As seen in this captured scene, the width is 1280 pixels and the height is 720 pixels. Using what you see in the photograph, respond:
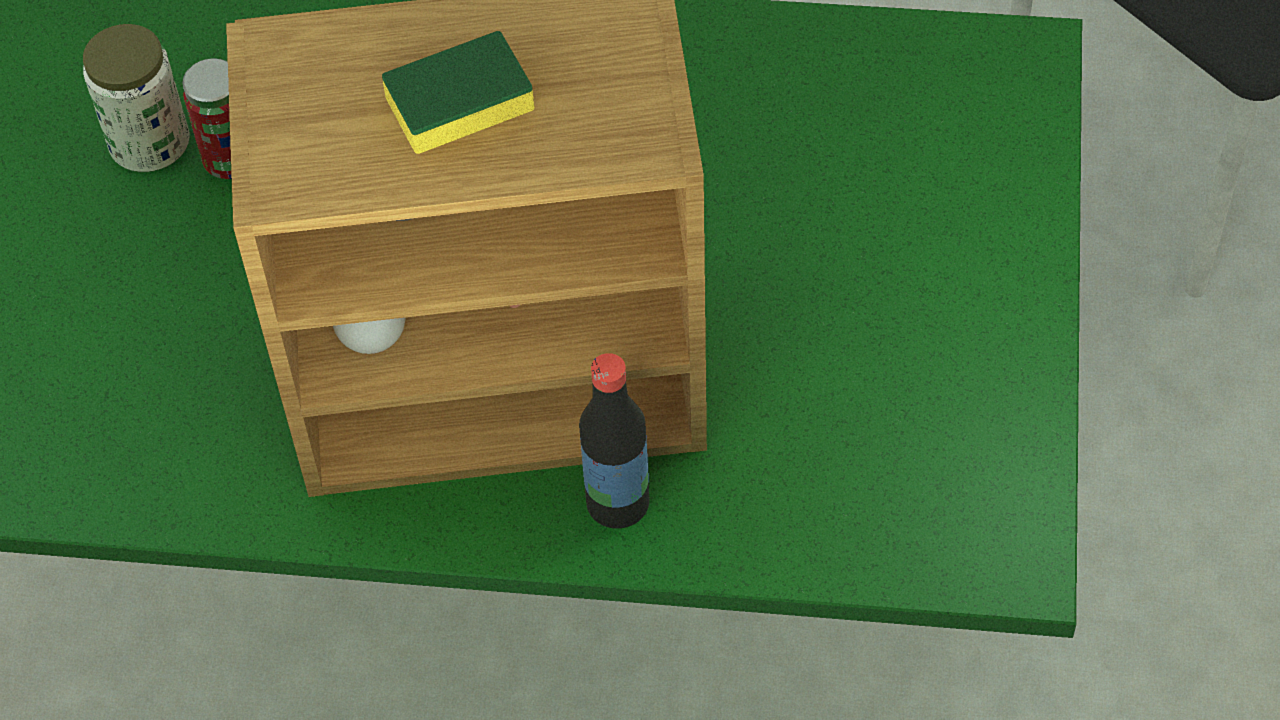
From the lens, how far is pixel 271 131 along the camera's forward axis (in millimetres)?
2046

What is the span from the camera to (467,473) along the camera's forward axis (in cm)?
235.2

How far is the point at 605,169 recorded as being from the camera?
79.29 inches

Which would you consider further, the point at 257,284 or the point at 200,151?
the point at 200,151

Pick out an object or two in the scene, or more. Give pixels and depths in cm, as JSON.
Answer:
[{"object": "jar", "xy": [135, 97], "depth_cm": 246.9}, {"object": "sponge", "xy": [458, 91], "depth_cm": 202.3}]

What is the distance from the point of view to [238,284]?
249.1 centimetres

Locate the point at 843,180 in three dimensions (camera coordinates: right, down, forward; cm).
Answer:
(20.9, -18.5, 254.1)

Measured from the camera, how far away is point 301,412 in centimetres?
222.9

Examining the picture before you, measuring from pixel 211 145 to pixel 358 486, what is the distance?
0.413m

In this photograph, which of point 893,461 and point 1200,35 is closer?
point 893,461

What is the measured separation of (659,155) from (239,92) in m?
0.360

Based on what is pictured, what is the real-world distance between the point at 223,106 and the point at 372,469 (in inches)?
16.20

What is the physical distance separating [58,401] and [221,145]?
310mm

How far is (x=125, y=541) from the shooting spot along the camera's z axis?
7.647ft

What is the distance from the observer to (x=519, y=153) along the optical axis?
6.645 ft

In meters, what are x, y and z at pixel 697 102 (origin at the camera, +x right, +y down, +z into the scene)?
(0.061, -0.272, 2.604)

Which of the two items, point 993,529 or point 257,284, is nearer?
point 257,284

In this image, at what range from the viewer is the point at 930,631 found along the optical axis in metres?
3.178
